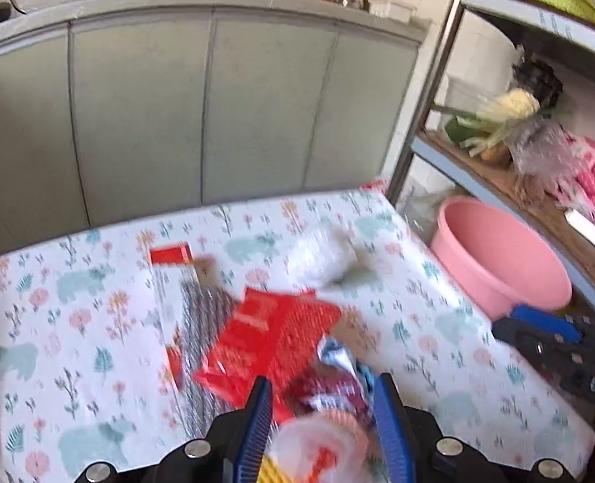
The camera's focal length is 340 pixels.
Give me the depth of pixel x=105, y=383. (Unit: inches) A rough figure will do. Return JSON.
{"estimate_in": 9}
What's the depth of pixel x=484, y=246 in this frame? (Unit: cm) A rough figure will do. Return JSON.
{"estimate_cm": 52}
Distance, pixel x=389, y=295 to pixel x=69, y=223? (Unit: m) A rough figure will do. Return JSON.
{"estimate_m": 1.03}
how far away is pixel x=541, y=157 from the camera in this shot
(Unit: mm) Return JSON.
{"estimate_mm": 521}
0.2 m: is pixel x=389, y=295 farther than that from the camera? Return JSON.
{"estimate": true}
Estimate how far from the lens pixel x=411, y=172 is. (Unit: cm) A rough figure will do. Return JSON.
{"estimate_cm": 129}
